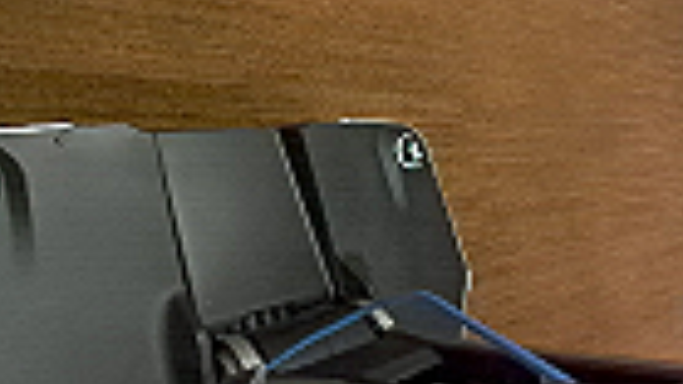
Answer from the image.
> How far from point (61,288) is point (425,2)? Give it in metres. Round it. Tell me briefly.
I get 0.99 m.
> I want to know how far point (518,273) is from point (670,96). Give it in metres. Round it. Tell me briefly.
Roughly 1.11 m.
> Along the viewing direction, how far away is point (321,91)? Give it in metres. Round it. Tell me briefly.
It's about 0.93 m away.
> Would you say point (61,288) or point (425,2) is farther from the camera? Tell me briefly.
Probably point (425,2).
